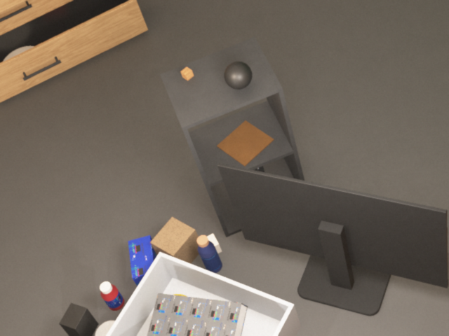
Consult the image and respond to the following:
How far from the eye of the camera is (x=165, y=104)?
268.8cm

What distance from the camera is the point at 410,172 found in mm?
2324

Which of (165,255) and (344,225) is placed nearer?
(344,225)

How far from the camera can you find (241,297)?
2138mm

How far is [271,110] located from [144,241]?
0.500 m

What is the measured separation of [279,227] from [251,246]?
23.9cm

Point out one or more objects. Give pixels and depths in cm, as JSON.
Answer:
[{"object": "box", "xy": [78, 321], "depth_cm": 215.7}]

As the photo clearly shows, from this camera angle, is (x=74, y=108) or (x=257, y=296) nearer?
(x=257, y=296)

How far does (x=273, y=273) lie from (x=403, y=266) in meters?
0.382

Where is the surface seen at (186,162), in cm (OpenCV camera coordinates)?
(-11.4, -1.8, 252.4)

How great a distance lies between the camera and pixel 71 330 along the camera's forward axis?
217.0 centimetres

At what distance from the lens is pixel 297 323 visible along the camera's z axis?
82.16 inches

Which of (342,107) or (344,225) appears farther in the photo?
(342,107)

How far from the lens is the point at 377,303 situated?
209.6 cm

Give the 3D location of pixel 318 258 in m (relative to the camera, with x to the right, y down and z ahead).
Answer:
(0.249, 0.242, 2.211)

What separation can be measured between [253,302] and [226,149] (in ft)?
1.330

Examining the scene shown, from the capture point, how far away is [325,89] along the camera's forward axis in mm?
2579

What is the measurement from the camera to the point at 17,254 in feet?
8.047
